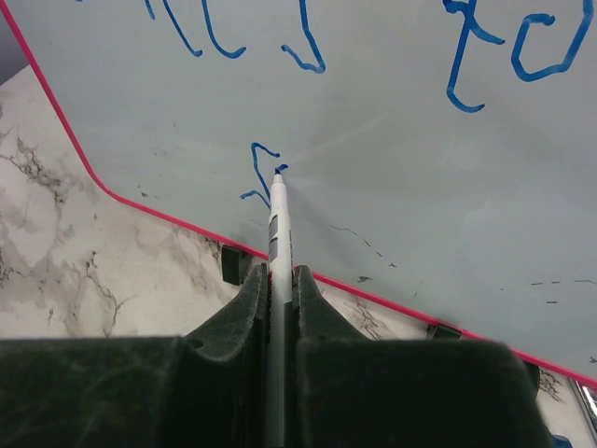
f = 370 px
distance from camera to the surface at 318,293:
4.4 inches
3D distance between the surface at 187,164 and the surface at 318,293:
5.5 inches
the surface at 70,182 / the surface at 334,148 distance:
10.9 inches
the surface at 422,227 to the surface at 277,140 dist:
3.1 inches
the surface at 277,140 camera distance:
6.8 inches
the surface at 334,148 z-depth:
6.4 inches
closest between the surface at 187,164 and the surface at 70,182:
the surface at 187,164
